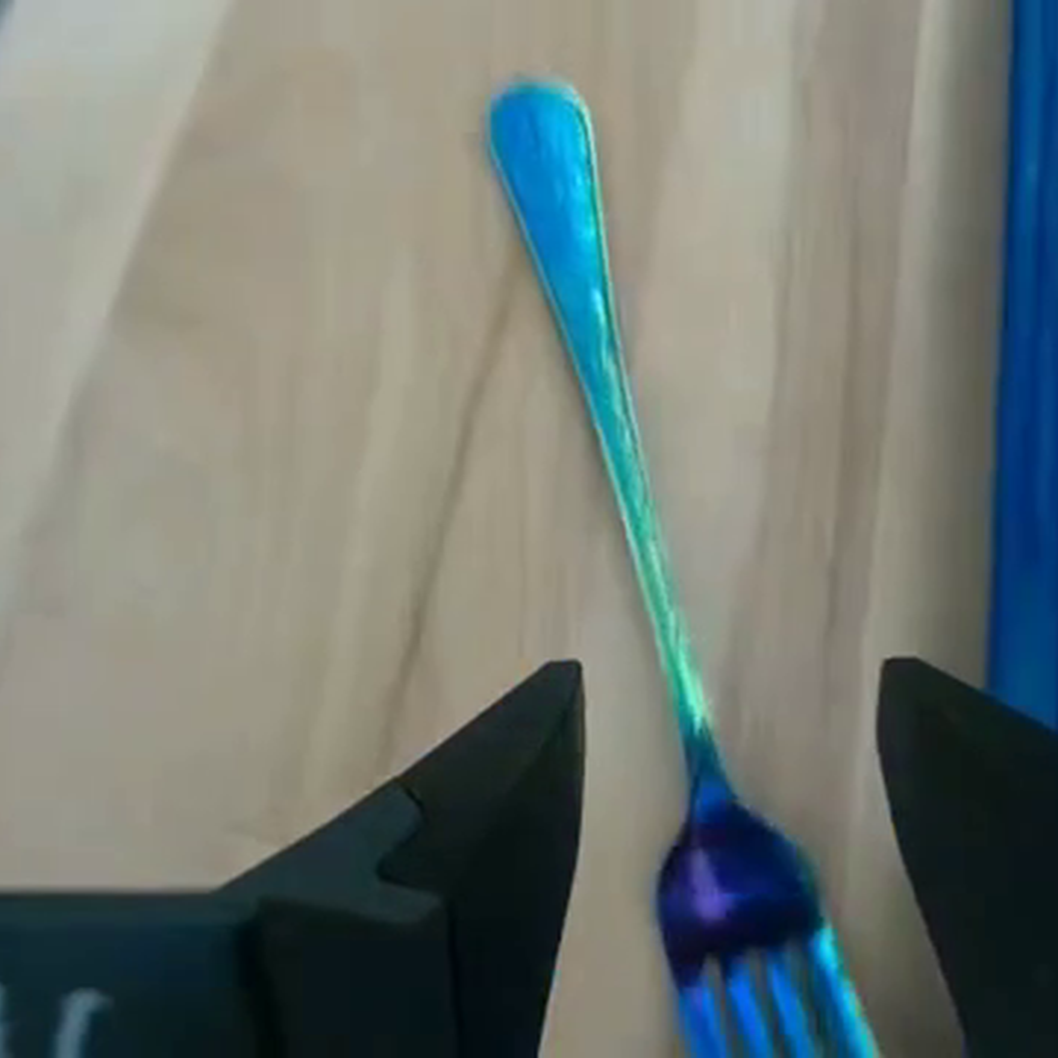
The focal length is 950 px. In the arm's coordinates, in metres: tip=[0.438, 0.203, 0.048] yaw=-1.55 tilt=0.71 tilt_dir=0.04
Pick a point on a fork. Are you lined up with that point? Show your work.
Fork: at (630, 504)
Where the gripper would land, going straight down: (707, 745)
Error right in the image: about -0.013 m
Error up in the image: about 0.041 m
Image right, in the arm's axes = (cos(yaw), sin(yaw)) = (cos(-1.55), sin(-1.55)) = (0.021, -1.000)
Image up, in the arm's axes = (-sin(yaw), cos(yaw)) = (1.000, 0.021)
Move = error right * image right + error up * image up = -0.013 * (0.021, -1.000) + 0.041 * (1.000, 0.021) = (0.041, 0.014) m
Goal = tip + move = (0.438, 0.203) + (0.041, 0.014) = (0.479, 0.217) m
Length of the move = sqrt(0.041^2 + 0.014^2) = 0.043 m
Lined up (within 0.02 m)? 0.043 >= 0.02, so no
